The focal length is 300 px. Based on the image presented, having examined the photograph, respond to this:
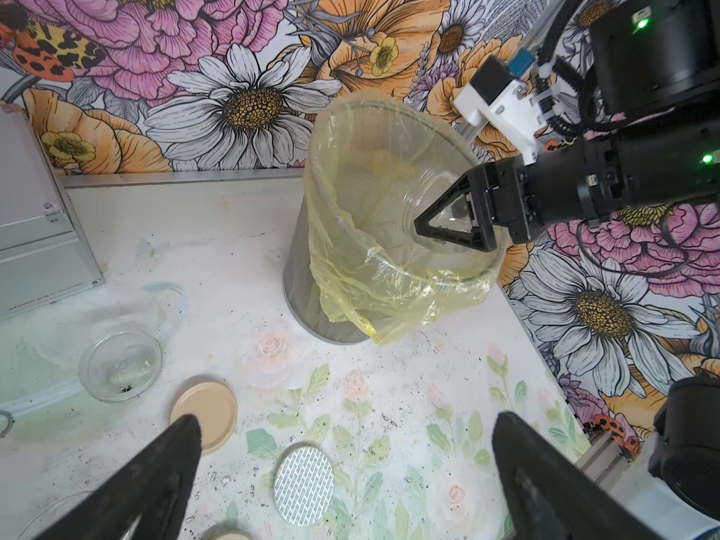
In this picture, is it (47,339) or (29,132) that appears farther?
(47,339)

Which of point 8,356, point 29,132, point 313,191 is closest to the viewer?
point 313,191

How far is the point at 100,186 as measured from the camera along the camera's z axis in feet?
1.589

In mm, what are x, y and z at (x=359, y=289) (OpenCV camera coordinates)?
(-1, 16, 285)

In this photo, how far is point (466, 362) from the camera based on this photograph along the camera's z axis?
2.010 ft

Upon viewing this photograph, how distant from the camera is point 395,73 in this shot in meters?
0.594

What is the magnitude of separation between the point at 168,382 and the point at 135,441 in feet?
0.222

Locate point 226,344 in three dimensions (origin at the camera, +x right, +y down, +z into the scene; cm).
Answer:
(-20.1, 10.4, 45.1)

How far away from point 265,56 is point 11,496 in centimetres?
59.5

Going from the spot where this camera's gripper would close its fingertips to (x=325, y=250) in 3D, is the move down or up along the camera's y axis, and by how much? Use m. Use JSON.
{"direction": "up", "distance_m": 0.065}

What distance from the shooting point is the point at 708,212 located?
1.669ft

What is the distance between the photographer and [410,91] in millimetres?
648

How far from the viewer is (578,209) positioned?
24.6 cm

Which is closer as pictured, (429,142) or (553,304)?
(429,142)

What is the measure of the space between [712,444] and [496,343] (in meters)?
0.416

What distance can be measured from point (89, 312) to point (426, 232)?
0.453 meters

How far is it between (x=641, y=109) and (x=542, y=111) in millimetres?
68

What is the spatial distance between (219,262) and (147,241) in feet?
0.366

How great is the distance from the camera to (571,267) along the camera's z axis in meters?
0.689

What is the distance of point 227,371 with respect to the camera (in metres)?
0.435

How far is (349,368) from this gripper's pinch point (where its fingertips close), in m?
0.427

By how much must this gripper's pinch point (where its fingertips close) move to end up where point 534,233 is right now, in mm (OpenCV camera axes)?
(150, -77, 164)

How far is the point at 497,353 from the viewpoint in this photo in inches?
25.85

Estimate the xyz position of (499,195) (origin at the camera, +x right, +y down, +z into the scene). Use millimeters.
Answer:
(118, -60, 259)

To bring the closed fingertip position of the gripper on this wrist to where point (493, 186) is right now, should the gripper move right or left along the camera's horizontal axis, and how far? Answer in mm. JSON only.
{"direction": "right", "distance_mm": 117}

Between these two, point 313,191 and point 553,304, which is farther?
point 553,304

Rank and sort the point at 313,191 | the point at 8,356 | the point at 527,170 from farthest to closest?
the point at 8,356, the point at 313,191, the point at 527,170
